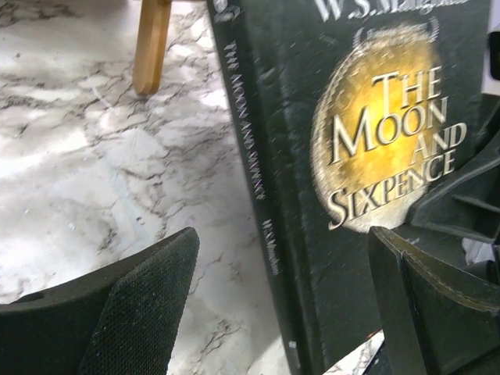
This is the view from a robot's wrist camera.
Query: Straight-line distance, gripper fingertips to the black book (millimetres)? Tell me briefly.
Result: The black book is 78 millimetres away.
